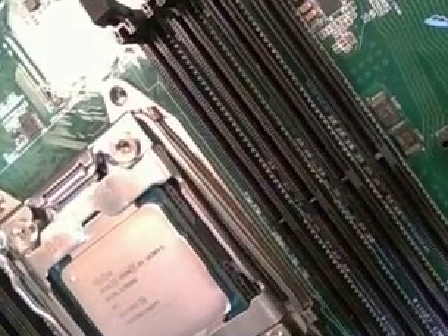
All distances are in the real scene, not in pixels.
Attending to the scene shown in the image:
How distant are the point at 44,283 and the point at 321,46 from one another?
112 mm

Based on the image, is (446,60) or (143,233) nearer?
(446,60)

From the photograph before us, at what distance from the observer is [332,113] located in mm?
144

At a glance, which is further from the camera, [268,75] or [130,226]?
[130,226]

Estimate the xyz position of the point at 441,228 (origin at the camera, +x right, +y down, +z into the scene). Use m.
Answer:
(0.055, 0.015, 0.142)

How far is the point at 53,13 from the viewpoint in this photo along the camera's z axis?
16.8 cm

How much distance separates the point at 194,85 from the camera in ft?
0.502

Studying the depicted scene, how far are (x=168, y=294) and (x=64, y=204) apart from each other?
0.041m

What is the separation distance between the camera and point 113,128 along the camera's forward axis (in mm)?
165

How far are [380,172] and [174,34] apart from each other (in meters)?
0.064

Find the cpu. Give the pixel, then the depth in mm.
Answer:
(147, 283), 169 mm

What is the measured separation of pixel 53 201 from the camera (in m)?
0.176

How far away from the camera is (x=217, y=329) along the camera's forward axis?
0.165 meters

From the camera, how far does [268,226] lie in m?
0.157

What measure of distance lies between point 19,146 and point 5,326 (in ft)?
0.203

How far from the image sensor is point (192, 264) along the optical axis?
163 millimetres

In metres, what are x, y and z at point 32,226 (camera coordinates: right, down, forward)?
(-0.057, 0.018, 0.181)

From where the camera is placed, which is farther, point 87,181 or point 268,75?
point 87,181
